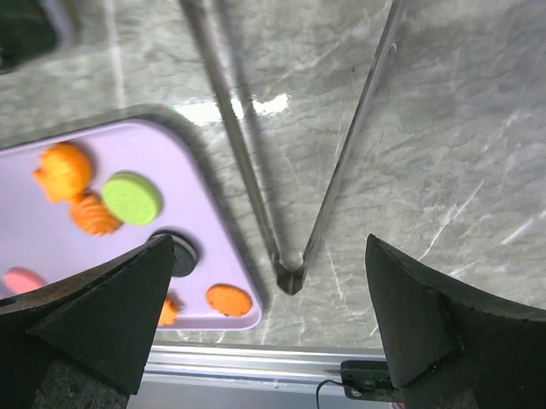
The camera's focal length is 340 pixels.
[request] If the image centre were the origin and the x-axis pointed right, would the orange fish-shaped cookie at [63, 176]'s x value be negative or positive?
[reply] negative
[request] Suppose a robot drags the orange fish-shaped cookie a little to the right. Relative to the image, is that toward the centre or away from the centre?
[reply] toward the centre
